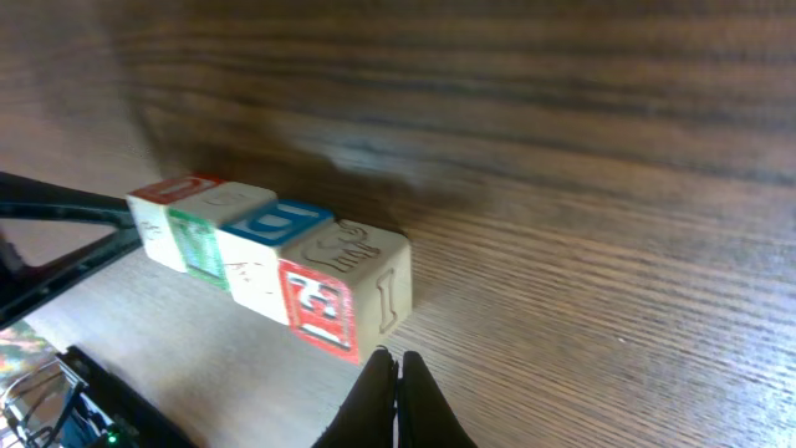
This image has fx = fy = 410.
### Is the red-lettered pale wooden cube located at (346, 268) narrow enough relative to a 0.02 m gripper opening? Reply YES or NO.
NO.

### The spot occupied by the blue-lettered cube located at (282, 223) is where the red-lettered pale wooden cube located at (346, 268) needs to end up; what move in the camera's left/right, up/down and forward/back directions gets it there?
Left by 0.023 m, up by 0.012 m, forward by 0.021 m.

